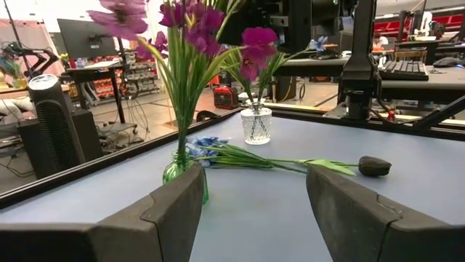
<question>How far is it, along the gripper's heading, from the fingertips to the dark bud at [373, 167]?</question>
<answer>24.0 cm</answer>
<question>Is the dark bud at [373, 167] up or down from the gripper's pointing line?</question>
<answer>down</answer>
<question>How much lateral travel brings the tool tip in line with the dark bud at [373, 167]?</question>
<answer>right: 21.3 cm</answer>
